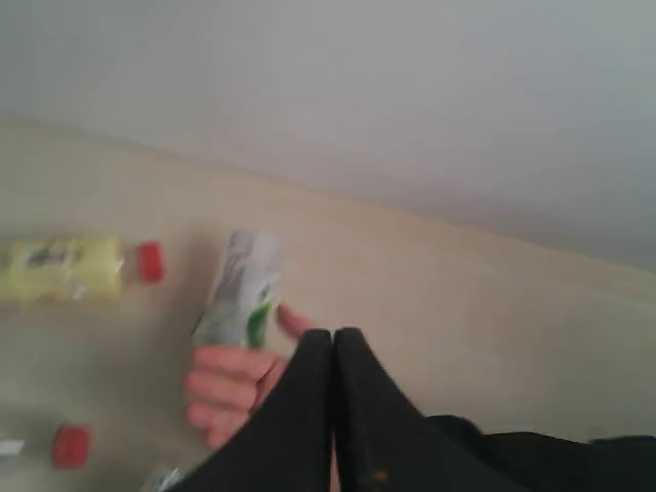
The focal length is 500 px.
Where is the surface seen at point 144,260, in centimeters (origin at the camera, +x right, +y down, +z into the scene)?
(-16.8, 3.2, 46.8)

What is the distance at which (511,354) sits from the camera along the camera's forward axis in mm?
520

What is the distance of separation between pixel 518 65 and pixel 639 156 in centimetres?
15.7

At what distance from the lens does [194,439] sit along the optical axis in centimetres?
42.7

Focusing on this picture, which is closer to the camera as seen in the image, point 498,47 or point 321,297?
point 498,47

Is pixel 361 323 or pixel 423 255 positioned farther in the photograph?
pixel 423 255

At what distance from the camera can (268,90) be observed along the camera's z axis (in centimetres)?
49.4

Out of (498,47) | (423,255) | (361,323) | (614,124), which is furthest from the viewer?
(423,255)

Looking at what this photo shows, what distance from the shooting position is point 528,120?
0.463m

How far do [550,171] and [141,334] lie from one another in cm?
42.9

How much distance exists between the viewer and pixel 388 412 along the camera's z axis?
0.081 metres

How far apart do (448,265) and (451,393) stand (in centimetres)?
14.8

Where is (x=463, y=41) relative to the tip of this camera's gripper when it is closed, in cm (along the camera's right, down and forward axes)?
(11.0, -18.3, 29.1)

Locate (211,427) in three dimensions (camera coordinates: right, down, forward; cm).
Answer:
(-7.6, 13.3, 33.6)

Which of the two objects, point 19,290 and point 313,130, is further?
point 313,130

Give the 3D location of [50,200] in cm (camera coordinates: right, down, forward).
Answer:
(-30.0, -2.9, 55.6)

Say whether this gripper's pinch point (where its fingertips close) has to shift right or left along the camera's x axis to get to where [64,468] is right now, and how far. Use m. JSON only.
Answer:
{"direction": "left", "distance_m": 0.208}

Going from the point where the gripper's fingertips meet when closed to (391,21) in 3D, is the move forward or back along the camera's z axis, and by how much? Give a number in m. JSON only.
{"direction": "forward", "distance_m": 0.288}

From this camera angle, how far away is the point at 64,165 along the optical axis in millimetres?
588

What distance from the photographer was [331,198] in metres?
0.615

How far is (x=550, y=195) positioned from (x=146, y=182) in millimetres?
451

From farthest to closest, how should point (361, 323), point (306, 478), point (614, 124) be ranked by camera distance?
point (361, 323) > point (614, 124) > point (306, 478)

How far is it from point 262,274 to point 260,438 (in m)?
0.394

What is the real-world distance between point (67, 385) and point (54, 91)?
1.035 feet

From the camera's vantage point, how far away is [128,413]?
1.416 ft

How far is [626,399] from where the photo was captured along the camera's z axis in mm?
510

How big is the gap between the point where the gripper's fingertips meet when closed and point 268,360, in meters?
0.259
